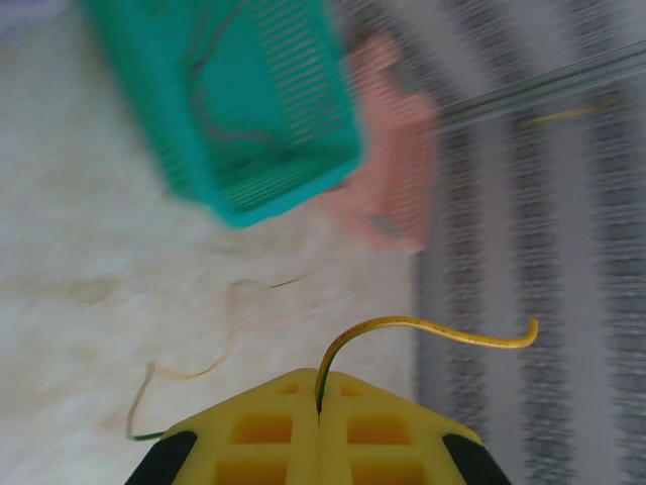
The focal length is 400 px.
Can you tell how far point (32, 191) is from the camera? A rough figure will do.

31 cm

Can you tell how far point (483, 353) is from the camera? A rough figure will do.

76 cm

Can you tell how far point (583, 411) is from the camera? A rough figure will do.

64 cm

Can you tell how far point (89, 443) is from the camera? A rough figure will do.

33 cm

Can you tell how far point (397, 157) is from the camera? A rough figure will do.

75 cm

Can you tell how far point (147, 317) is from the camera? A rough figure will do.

38 cm

